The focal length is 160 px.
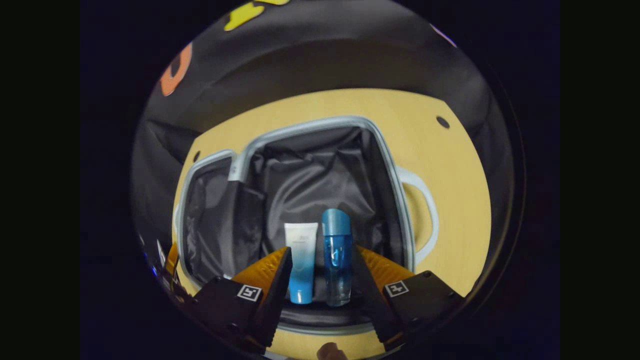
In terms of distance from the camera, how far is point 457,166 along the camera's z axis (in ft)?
0.850

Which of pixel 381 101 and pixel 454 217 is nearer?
pixel 454 217

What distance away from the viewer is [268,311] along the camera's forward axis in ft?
0.203

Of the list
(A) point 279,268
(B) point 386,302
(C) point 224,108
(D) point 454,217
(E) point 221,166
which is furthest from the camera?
(C) point 224,108

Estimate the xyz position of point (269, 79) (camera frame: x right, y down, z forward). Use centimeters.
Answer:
(-14.5, -39.5, 36.2)

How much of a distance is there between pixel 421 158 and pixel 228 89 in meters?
0.549

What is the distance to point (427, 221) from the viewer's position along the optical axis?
24.2 centimetres

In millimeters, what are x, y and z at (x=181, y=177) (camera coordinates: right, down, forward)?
(-421, -63, 378)

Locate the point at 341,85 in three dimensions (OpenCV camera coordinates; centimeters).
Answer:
(8.0, -40.9, 42.4)

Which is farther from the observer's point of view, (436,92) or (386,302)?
(436,92)

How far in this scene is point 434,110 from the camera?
316mm

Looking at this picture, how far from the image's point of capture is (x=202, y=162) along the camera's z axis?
11.74 inches

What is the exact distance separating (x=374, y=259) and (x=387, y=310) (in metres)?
0.062

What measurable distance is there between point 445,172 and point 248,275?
37.1cm

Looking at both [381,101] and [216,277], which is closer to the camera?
[216,277]

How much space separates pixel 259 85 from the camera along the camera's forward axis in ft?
1.227

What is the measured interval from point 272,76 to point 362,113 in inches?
11.81

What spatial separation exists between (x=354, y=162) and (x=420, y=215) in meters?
0.158

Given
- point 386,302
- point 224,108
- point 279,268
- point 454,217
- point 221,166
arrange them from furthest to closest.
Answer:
point 224,108 → point 221,166 → point 454,217 → point 279,268 → point 386,302

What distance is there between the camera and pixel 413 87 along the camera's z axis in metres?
0.353

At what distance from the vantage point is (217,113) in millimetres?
390

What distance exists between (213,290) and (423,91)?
666 mm

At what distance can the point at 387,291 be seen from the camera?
6.9 cm
